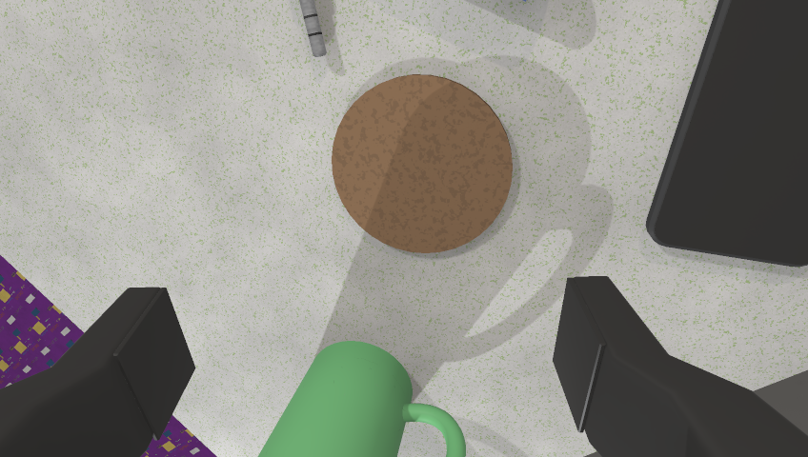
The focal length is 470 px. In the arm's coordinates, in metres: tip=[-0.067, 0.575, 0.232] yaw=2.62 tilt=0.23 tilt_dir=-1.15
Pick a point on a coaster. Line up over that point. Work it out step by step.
Coaster: at (422, 164)
Going straight down, the gripper lands at: (444, 161)
Gap right in the image ≈ -0.011 m
Gap up in the image ≈ -0.002 m
Image right, in the arm's axes = (cos(yaw), sin(yaw)) = (cos(2.62), sin(2.62)) = (-0.867, 0.498)
Image up, in the arm's axes = (-sin(yaw), cos(yaw)) = (-0.498, -0.867)
Move = gap right * image right + gap up * image up = -0.011 * (-0.867, 0.498) + (-0.002) * (-0.498, -0.867) = (0.011, -0.004) m
Target = tip + move = (-0.067, 0.575) + (0.011, -0.004) = (-0.056, 0.571) m
Distance to move = sqrt(0.011^2 + (-0.004)^2) = 0.012 m
Lined up to begin with (within 0.02 m)? 0.012 < 0.02, so yes
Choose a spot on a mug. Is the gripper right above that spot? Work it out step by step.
Mug: at (354, 408)
Going straight down, the gripper lands at: (444, 161)
Gap right in the image ≈ -0.039 m
Gap up in the image ≈ -0.116 m
Image right, in the arm's axes = (cos(yaw), sin(yaw)) = (cos(2.62), sin(2.62)) = (-0.867, 0.498)
Image up, in the arm's axes = (-sin(yaw), cos(yaw)) = (-0.498, -0.867)
Move = gap right * image right + gap up * image up = -0.039 * (-0.867, 0.498) + (-0.116) * (-0.498, -0.867) = (0.092, 0.081) m
Target = tip + move = (-0.067, 0.575) + (0.092, 0.081) = (0.025, 0.656) m
Distance to move = sqrt(0.092^2 + 0.081^2) = 0.123 m
Lined up (within 0.02 m)? 0.123 >= 0.02, so no
